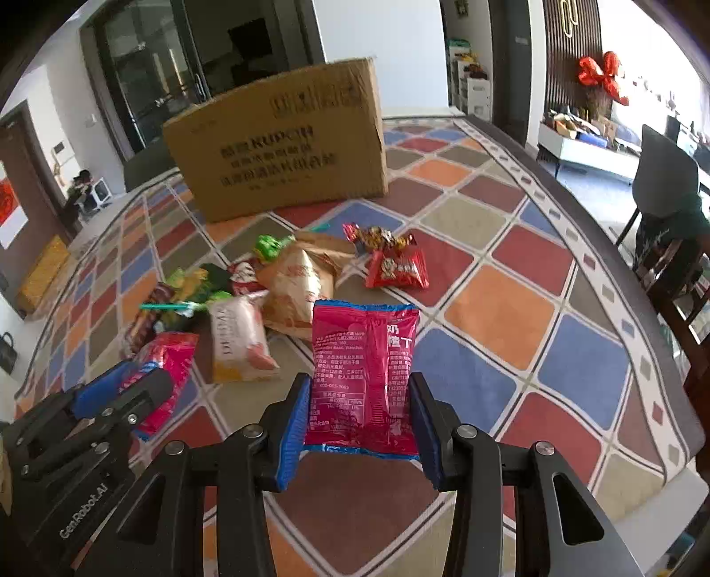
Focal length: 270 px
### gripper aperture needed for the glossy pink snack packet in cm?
about 4.0 cm

